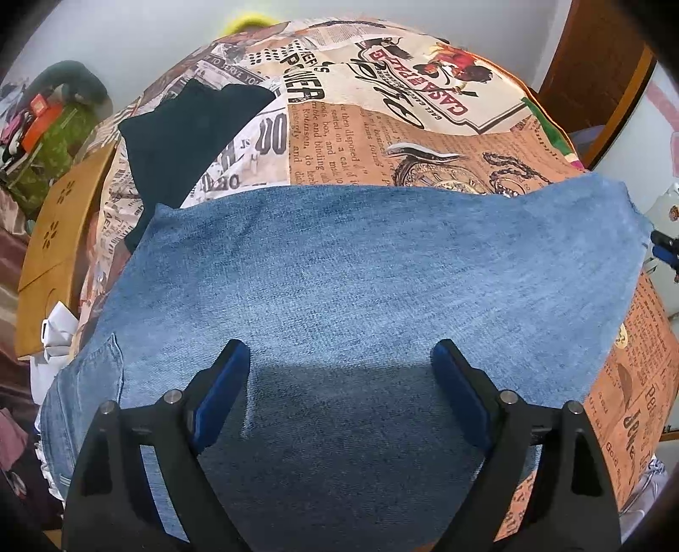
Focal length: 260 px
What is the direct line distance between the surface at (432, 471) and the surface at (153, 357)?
0.158 metres
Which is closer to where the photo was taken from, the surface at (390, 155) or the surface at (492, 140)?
the surface at (390, 155)
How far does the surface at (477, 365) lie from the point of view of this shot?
0.108 metres
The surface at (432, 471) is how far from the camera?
0.084 metres
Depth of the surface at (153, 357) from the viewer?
0.119 metres
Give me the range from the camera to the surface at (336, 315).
0.131 metres
